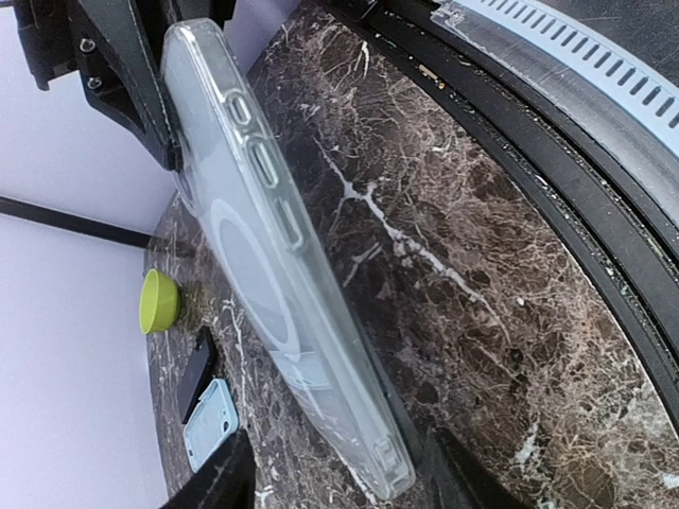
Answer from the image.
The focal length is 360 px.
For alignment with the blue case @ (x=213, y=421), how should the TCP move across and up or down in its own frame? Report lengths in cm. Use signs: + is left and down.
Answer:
(+15.5, +28.0)
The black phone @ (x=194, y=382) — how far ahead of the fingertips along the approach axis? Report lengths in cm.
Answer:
28.1
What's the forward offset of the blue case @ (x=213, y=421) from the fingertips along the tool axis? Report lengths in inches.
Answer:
9.2
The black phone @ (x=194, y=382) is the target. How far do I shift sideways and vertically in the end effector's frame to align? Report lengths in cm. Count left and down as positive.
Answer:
(+19.0, +25.6)
